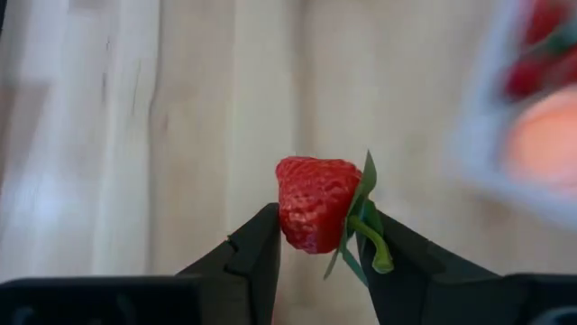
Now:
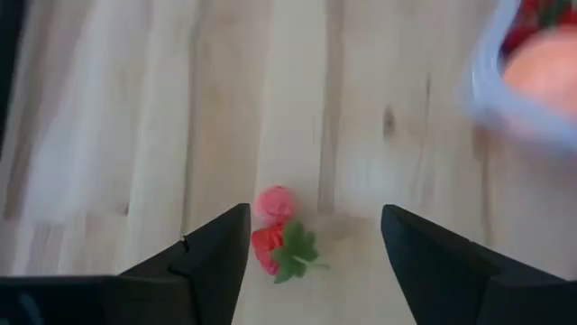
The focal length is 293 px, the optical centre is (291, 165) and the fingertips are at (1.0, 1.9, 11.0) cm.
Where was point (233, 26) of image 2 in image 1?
[193, 98]
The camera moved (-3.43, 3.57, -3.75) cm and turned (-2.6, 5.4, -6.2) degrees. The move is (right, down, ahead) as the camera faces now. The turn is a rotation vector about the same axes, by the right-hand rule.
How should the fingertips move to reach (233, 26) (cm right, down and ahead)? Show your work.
Match in image 1: (193, 98)
Lens distortion: small
With the camera's turn undone = (193, 98) rotated by (2.6, -5.4, 6.2) degrees = (169, 69)
Shift in x = 169 - 233 = -64 px
Pixels from centre = 169 - 291 = -122 px
Depth = (focal length * move right - pixels from centre * move ahead) / shift = (293 * (-3.43) - (-122) * (-3.75)) / (-64) = (-1004.99 - 457.5) / (-64) = -1462.49 / (-64) = 22.9 cm
Right of the camera = (x - centre x) * depth / focal length = (233 - 291) * 22.9 / 293 = -4.5 cm
Down from the camera = (y - centre y) * depth / focal length = (26 - 165) * 22.9 / 293 = -10.9 cm
From the fingertips = (right, down, depth) - fingertips = (-4.5, -10.9, 22.9) - (1.0, 1.9, 11.0) = (-5.5, -12.8, 11.9) cm
Between the fingers? no
